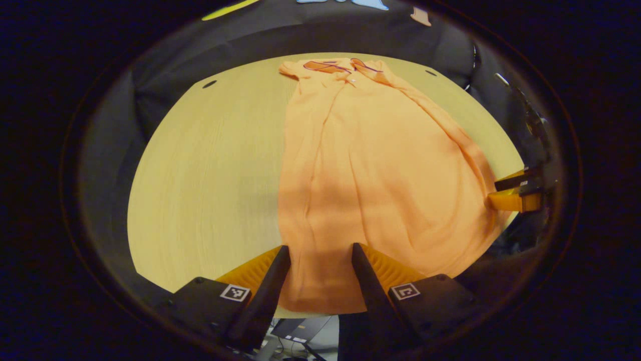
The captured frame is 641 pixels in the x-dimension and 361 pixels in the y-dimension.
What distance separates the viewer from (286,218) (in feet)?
0.539

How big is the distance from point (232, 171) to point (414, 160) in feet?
0.802

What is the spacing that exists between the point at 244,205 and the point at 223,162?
0.278 feet

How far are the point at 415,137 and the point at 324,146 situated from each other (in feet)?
0.474

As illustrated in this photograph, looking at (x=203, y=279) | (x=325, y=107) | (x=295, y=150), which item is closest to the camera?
(x=203, y=279)

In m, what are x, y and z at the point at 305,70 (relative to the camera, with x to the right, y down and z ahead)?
(-0.036, -0.323, 0.304)

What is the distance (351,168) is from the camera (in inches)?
7.17

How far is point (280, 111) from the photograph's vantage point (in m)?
0.238

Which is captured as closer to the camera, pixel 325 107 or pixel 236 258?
pixel 236 258

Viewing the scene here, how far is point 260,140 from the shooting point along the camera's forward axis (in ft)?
0.688

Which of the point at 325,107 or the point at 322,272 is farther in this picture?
the point at 325,107

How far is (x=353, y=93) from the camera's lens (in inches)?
9.99

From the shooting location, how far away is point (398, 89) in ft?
0.883

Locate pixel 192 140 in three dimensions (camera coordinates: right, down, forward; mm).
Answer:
(-246, -97, 226)

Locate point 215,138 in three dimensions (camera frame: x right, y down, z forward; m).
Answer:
(-0.178, -0.088, 0.220)

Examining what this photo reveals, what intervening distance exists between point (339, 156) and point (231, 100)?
0.994 ft

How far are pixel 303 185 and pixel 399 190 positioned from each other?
0.112 metres

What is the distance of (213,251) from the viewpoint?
0.475 ft

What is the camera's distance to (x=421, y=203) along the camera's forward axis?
0.162m

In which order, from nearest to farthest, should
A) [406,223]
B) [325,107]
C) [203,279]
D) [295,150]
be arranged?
[203,279]
[406,223]
[295,150]
[325,107]

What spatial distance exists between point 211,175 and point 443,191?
318 millimetres

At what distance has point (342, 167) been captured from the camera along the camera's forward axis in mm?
183

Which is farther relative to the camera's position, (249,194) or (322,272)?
(249,194)
